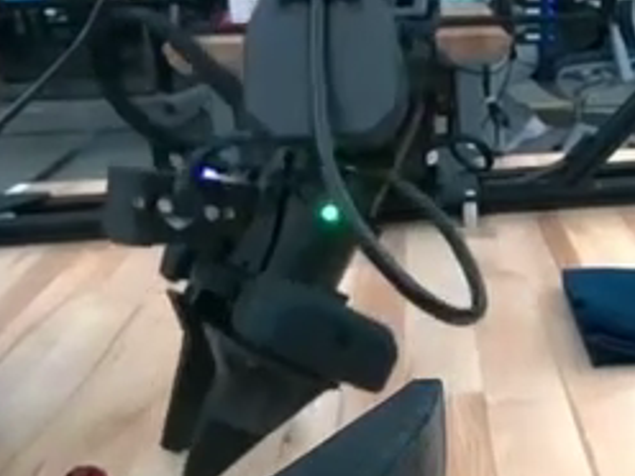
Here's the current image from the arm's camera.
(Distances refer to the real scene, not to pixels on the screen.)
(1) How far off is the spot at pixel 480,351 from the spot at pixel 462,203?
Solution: roughly 250 mm
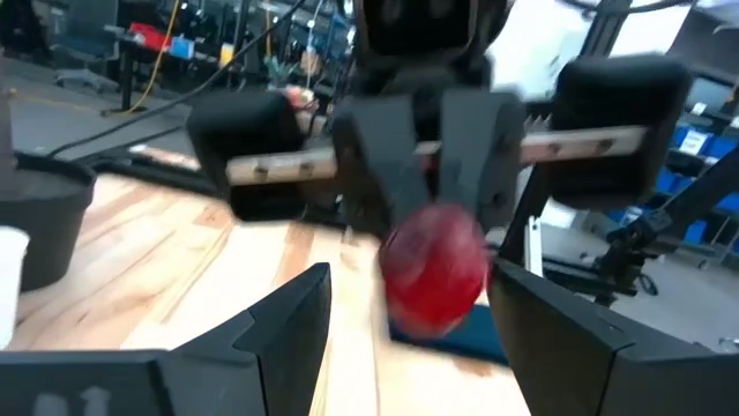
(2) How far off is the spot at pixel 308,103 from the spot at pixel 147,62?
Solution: roughly 2862 mm
